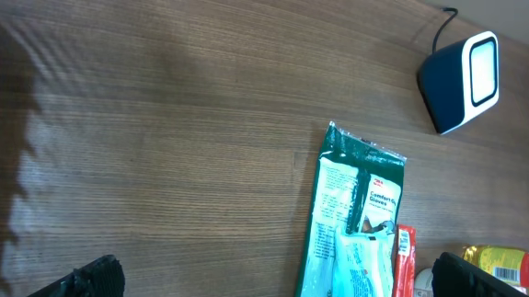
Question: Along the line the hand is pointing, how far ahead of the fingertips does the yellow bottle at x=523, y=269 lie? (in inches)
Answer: roughly 8.2 inches

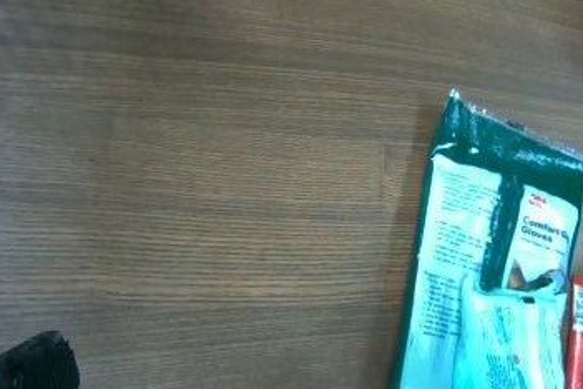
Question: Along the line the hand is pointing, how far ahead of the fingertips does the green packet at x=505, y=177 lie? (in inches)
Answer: roughly 10.3 inches

